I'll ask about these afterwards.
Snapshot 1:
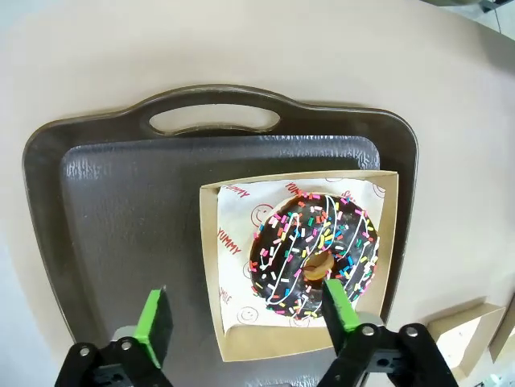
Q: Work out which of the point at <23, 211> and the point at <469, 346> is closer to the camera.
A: the point at <23, 211>
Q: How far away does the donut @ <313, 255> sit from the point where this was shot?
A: approx. 7.1 inches
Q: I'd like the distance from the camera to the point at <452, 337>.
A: approx. 11.6 inches
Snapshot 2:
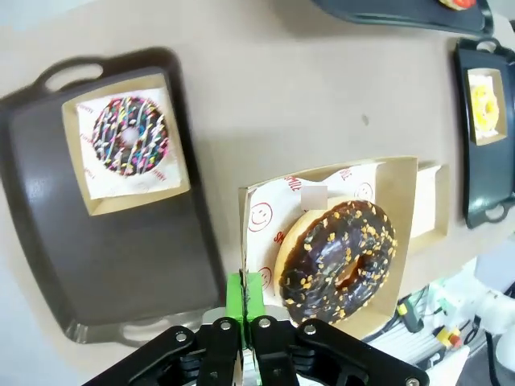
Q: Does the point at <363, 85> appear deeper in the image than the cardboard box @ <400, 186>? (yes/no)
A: yes
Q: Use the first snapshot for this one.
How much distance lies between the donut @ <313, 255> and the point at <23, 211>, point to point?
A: approx. 9.4 inches
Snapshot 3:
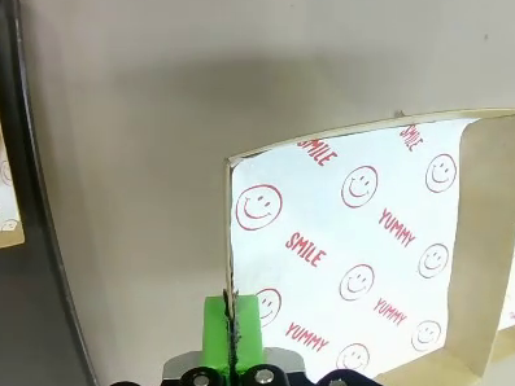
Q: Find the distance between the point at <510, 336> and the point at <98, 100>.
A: approx. 17.1 inches
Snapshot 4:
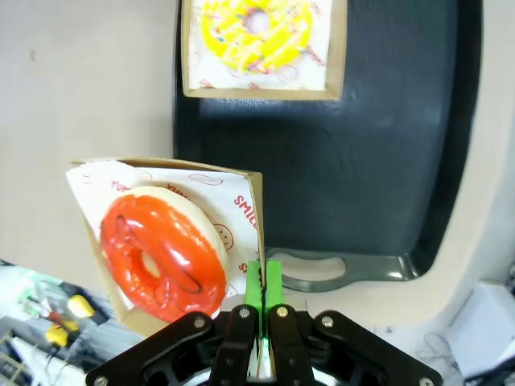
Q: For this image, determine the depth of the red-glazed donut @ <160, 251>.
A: approx. 5.4 inches
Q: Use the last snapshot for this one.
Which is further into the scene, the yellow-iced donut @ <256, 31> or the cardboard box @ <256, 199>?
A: the yellow-iced donut
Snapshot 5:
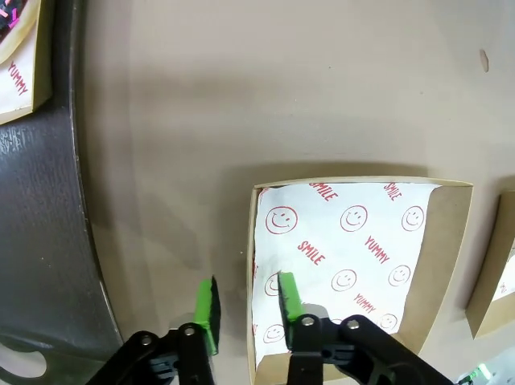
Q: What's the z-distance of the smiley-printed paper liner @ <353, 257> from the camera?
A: approx. 6.9 inches
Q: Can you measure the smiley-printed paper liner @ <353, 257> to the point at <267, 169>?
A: approx. 3.1 inches
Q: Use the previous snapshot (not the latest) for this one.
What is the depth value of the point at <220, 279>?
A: approx. 5.7 inches
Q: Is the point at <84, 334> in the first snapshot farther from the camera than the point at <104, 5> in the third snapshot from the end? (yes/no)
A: no
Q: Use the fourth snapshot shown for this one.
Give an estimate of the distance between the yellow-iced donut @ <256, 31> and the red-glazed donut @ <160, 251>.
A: approx. 7.1 inches
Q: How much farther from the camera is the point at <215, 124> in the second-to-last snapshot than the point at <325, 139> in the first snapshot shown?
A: 2.7 inches
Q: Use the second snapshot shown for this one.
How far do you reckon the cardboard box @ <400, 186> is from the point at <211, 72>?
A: approx. 10.5 inches
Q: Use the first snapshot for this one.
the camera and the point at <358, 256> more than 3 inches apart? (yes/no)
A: yes
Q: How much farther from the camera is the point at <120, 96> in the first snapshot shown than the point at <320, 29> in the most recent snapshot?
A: 1.9 inches
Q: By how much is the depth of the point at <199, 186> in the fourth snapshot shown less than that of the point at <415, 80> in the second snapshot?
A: 10.4 inches
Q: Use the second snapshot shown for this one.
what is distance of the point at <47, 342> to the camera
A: approx. 14.7 inches
